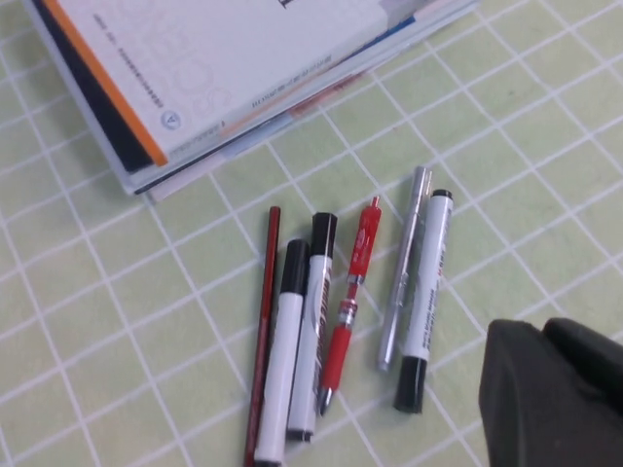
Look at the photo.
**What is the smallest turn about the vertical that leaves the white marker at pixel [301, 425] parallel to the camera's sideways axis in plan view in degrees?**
84°

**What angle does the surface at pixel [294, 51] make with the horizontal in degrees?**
4°

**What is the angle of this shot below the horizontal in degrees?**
67°

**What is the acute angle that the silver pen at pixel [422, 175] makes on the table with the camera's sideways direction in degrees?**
76°

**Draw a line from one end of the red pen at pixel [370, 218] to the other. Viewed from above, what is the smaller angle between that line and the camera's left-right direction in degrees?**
75°

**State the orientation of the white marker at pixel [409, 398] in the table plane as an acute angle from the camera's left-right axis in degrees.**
77°

